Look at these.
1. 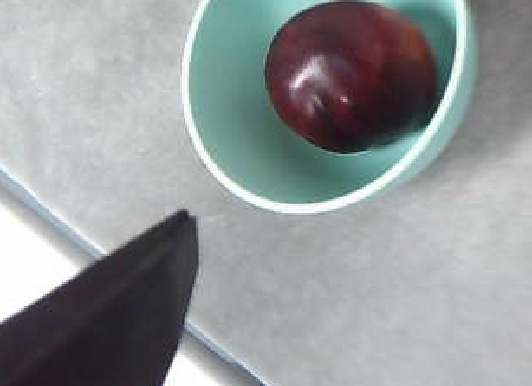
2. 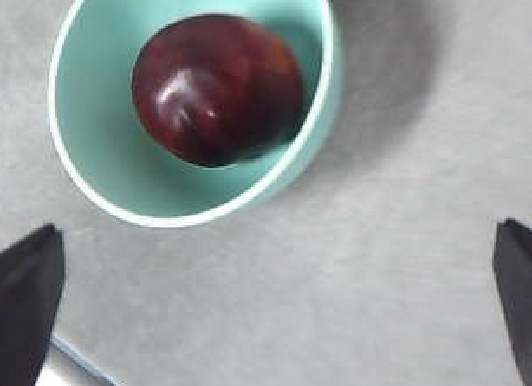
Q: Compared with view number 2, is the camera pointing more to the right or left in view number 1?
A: Left
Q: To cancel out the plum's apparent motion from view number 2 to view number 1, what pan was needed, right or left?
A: Right
